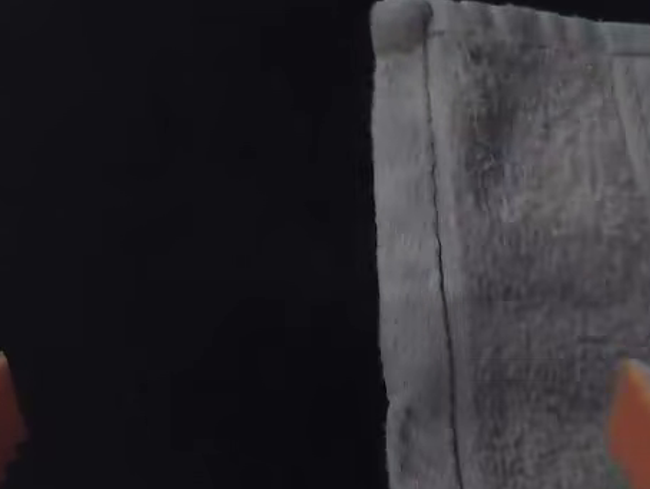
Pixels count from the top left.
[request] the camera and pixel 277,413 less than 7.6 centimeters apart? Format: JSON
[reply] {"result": false}
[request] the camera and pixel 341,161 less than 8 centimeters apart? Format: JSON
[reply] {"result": false}
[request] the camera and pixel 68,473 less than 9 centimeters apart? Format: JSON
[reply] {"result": false}
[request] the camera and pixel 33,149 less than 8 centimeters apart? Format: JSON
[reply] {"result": false}
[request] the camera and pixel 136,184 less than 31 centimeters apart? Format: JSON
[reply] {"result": true}
